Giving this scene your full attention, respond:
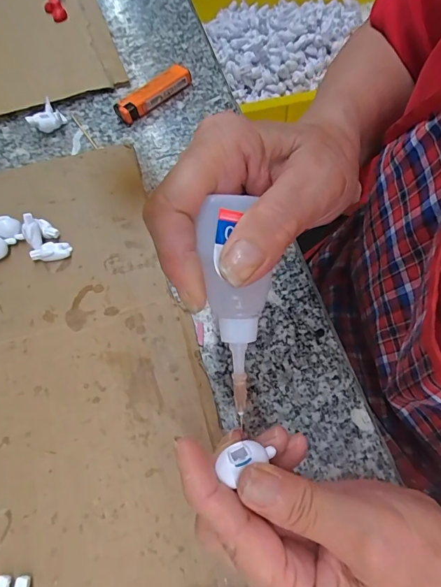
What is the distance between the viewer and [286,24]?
2.465 feet

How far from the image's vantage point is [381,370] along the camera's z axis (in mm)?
246

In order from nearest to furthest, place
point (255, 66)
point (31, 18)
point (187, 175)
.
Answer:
point (187, 175), point (31, 18), point (255, 66)

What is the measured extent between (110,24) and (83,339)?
0.376 meters

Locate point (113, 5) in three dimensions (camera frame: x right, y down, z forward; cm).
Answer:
(-12.1, -32.9, 47.0)

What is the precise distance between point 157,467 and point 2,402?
0.115 metres

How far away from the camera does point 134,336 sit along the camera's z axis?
0.278 meters

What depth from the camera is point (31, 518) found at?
0.231 metres

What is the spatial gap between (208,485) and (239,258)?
9.3 cm

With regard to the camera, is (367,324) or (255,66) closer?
(367,324)

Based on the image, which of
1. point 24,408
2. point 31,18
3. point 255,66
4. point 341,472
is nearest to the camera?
point 341,472

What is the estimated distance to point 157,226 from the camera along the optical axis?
15.5 centimetres

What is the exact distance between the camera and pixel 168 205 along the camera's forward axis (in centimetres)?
15.3

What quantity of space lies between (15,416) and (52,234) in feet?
0.457

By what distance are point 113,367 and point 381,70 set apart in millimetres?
276

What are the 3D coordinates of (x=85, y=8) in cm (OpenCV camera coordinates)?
(-15.0, -31.9, 46.3)

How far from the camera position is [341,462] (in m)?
0.235

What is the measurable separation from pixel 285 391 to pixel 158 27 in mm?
423

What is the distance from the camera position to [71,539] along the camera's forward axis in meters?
0.224

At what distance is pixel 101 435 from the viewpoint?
0.250m

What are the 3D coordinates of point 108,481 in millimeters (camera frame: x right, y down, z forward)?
(-68, 115, 237)

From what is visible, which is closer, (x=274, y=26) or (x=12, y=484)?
(x=12, y=484)

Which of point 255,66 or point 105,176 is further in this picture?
point 255,66
